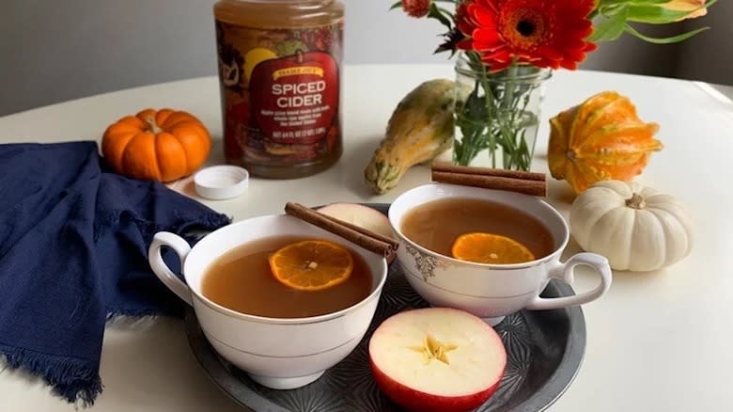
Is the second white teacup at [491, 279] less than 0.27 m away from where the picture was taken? nope
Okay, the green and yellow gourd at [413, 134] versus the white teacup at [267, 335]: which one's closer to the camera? the white teacup
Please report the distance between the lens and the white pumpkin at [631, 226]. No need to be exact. 73 cm
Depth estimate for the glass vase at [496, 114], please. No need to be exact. 78 cm
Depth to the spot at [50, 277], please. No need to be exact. 67 cm
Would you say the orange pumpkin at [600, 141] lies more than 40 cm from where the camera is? yep
